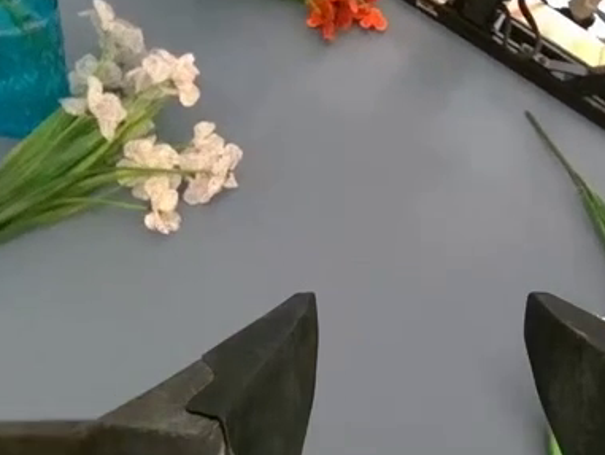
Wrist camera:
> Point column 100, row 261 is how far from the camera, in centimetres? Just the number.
33.2
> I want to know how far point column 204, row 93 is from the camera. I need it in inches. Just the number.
16.7
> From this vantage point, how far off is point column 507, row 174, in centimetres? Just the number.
47.3
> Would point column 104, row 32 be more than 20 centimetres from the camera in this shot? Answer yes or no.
Yes.
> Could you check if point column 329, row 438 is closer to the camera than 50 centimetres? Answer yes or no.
Yes.
